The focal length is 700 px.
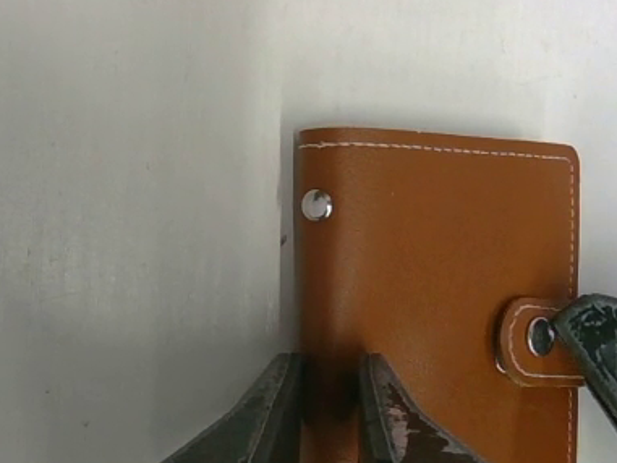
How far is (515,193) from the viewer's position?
0.528ft

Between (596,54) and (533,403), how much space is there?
0.337 ft

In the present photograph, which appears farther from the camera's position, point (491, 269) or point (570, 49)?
point (570, 49)

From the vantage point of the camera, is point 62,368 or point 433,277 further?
point 433,277

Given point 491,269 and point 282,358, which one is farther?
point 491,269

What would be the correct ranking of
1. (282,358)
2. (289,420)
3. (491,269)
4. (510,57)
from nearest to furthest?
(289,420)
(282,358)
(491,269)
(510,57)

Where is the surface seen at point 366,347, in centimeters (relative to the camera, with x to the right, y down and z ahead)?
(1.2, 2.4, 14.5)

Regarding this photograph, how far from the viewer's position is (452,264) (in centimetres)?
15.3

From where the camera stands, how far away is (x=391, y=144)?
0.147m

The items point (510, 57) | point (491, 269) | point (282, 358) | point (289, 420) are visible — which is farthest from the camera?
point (510, 57)

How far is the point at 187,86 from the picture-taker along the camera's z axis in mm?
133

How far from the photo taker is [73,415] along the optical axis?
0.401 feet

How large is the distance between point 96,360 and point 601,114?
0.514ft

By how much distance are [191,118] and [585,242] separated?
0.406ft

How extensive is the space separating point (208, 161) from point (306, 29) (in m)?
0.036

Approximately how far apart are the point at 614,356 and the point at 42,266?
12.1 centimetres

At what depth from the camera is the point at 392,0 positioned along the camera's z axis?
0.524 feet

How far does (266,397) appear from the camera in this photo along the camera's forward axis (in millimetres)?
114

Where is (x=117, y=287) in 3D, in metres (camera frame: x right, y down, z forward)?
(-0.034, 0.010, 0.126)

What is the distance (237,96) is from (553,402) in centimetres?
10.5

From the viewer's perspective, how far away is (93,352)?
4.88 inches

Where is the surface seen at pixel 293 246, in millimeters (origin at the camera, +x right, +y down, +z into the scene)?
(-3, 3, 146)

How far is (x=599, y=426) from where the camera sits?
205mm
